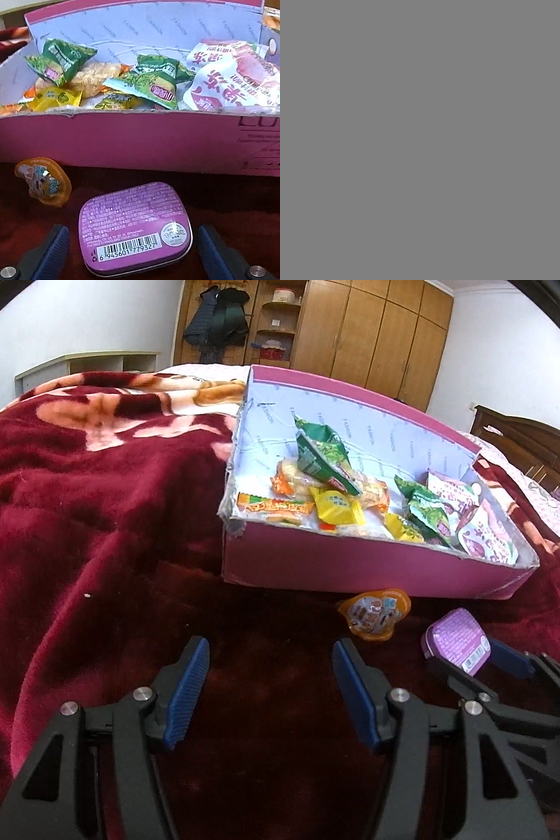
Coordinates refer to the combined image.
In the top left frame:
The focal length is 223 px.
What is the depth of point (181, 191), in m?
0.133
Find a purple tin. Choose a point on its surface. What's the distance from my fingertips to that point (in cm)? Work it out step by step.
Where the fingertips would meet: pixel (136, 230), depth ~ 12.9 cm
Purple tin: pixel (136, 229), depth ~ 10.7 cm
Forward = object depth - fingertip depth = 10.7 - 12.9 = -2.2 cm
Right of the fingertips ~ 0.0 cm
Down from the fingertips ~ -0.7 cm
Straight-line distance = sqrt(forward**2 + right**2 + down**2) = sqrt((-2.2)**2 + 0.0**2 + (-0.7)**2) = 2.3 cm
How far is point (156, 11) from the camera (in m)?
0.192
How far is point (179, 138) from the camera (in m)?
0.110
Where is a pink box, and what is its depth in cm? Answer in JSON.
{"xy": [141, 143], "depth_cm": 11.8}
